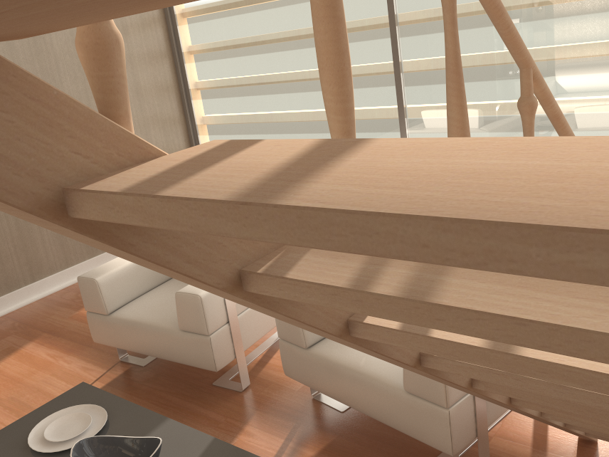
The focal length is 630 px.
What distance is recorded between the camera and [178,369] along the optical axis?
3.37m

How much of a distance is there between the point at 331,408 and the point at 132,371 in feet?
3.92

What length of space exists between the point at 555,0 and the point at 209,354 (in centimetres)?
265

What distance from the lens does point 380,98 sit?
4.40 meters

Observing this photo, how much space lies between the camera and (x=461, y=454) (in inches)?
96.0

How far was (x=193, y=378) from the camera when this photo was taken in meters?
3.26

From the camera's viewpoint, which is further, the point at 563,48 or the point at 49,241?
the point at 49,241

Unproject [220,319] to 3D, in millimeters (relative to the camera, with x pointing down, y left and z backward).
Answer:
(420, 385, -2904)

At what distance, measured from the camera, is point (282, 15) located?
4672mm

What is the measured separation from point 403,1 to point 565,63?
109 centimetres

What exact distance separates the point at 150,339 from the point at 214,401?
434mm

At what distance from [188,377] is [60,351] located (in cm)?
100

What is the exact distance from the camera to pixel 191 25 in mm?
5277

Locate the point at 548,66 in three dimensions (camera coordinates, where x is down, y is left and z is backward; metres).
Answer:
(-0.93, -1.40, -3.63)

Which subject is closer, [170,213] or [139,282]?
[170,213]

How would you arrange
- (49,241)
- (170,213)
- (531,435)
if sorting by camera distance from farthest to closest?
(49,241) → (531,435) → (170,213)

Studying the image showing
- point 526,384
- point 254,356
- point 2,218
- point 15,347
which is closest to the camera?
point 526,384

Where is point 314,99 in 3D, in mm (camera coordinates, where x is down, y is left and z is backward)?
(-977, -72, -4752)

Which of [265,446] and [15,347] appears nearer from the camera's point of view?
[265,446]

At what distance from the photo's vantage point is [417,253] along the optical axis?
0.37m

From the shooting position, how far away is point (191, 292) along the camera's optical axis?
2.83 m

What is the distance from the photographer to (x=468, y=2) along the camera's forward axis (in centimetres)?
379

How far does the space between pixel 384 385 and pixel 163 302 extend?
1.39 metres
